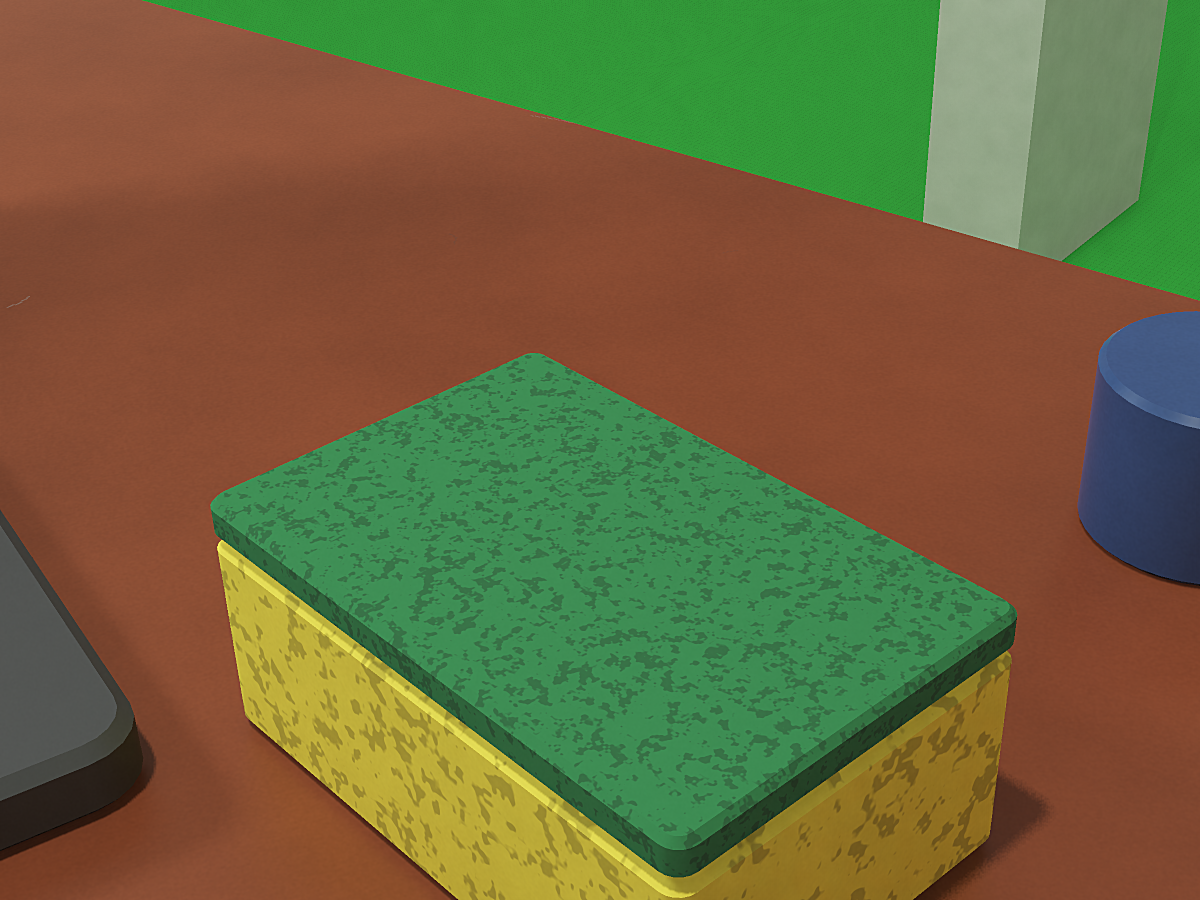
- Tell me how far into the scene the spot at pixel (507, 489) sits, measured from the camera.
- about 245 mm
- Check whether the distance from the camera to the spot at pixel (566, 868) exceeds 300 mm. Write 1 for yes and 0 for no.
- 0
- Which sits closer to the camera, the spot at pixel (459, 78) or the sponge seen at (610, 656), in this frame?
- the sponge seen at (610, 656)
- For this image, determine the depth of the spot at pixel (637, 222).
- about 408 mm
- What's the distance between the sponge seen at (610, 656) and the spot at pixel (566, 868)?
- about 25 mm
